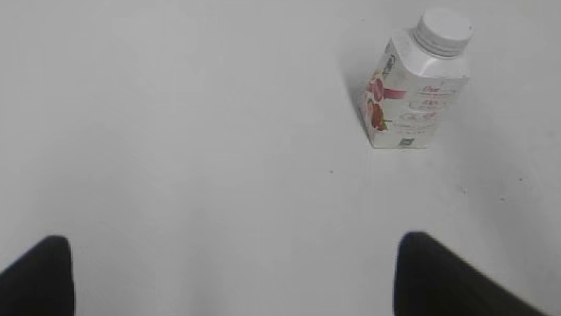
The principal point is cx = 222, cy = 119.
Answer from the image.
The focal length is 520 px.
Query: Could you estimate how far the bottle is from the gripper's fingertips in each direction? Please give signed x, y, z in meters, where the axes are x right, y down, z forward.
Result: (0.141, -0.067, 0.258)
